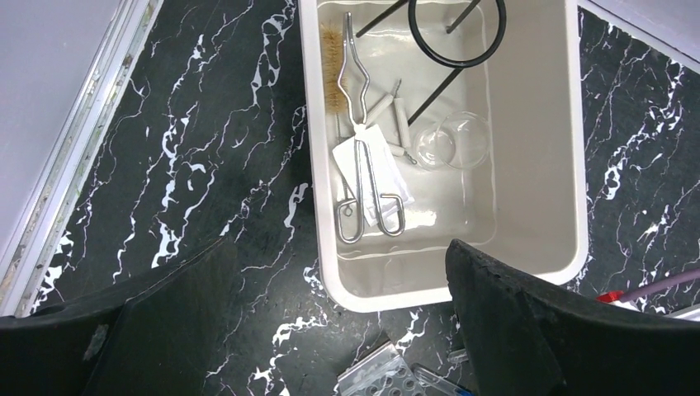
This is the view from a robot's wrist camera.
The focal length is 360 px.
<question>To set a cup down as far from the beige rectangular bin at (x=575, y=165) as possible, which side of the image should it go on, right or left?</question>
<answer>Left</answer>
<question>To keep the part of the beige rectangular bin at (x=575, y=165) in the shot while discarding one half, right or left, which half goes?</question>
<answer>Left</answer>
